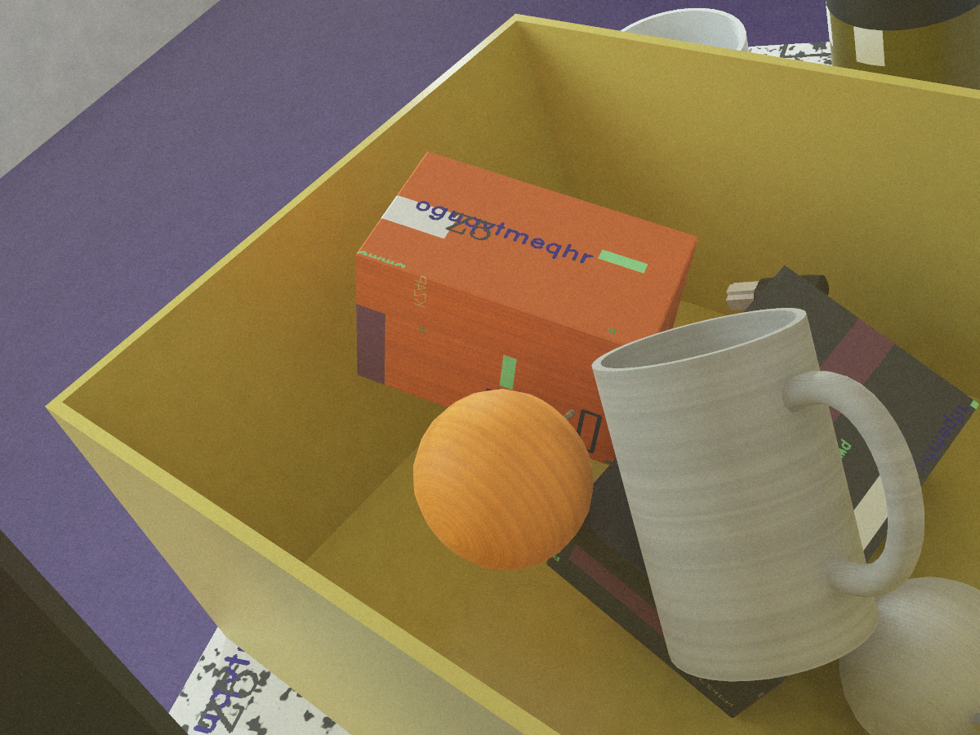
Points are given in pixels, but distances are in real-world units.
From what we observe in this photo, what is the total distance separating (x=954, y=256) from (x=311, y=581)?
310 mm

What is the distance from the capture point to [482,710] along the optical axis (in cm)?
32.4

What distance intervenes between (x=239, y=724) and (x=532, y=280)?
25.5 cm

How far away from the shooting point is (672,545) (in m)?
0.373

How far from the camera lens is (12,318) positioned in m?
2.435

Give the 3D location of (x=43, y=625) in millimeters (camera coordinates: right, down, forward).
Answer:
(-127, 74, 337)

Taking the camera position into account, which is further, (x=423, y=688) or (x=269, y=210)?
(x=269, y=210)

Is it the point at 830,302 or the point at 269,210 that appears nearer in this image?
the point at 830,302

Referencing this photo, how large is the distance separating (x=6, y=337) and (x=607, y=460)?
215.6cm

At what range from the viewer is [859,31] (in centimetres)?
53.9

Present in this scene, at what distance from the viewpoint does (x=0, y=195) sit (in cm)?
284.5

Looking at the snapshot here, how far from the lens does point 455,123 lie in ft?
1.919

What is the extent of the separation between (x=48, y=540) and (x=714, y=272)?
1576mm

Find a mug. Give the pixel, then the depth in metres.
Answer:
[754,493], 0.358 metres

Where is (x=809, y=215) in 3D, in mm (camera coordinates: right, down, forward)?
(148, -71, 547)

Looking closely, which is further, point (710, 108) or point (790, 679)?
point (710, 108)

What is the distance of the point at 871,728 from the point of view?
1.389ft

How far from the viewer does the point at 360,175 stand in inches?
21.68
